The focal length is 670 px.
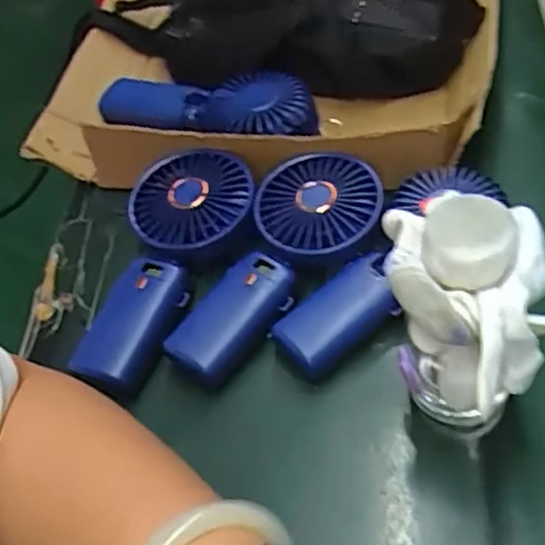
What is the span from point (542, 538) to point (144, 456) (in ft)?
0.711

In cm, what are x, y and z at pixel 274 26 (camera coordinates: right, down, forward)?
(0.5, -20.2, 58.3)

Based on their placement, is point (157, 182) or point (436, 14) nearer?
point (157, 182)

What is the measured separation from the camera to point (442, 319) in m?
0.291

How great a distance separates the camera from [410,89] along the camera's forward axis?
0.566 meters

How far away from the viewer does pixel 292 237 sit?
1.554 ft

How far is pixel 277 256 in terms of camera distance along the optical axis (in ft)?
1.481

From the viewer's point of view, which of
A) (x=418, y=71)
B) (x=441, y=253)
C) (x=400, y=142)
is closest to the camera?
(x=441, y=253)

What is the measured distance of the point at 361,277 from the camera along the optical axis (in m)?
0.432

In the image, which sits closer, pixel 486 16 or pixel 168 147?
pixel 168 147

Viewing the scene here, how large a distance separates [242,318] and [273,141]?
0.134 metres

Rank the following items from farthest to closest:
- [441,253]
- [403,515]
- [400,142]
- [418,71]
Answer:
[418,71] → [400,142] → [403,515] → [441,253]

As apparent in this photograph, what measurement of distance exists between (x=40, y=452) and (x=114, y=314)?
0.169 m

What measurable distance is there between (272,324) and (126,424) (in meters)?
0.129

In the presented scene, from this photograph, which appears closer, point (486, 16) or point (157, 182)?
point (157, 182)

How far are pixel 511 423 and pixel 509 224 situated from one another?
0.490ft

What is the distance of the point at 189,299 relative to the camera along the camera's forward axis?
465 millimetres

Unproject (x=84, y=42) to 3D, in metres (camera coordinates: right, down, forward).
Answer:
(-0.161, -0.202, 0.655)

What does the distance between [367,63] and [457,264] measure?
29.7 centimetres

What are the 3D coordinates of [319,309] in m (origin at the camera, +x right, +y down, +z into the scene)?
(0.031, 0.024, 0.431)

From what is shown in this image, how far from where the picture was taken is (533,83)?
0.557 meters

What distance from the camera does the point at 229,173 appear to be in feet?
1.603

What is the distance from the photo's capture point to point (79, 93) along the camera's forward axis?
676 millimetres
